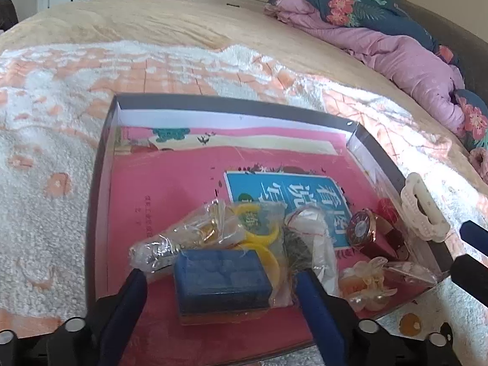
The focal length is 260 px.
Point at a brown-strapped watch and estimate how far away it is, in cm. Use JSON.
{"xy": [365, 234], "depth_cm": 19.2}
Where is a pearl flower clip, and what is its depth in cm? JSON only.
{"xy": [370, 278], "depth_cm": 15.9}
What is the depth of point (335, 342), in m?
0.071
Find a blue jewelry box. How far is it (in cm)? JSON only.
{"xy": [221, 280], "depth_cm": 11.6}
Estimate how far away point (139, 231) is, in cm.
17.3
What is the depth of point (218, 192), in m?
0.209
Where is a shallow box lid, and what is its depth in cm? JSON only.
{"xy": [102, 176], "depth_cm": 16.8}
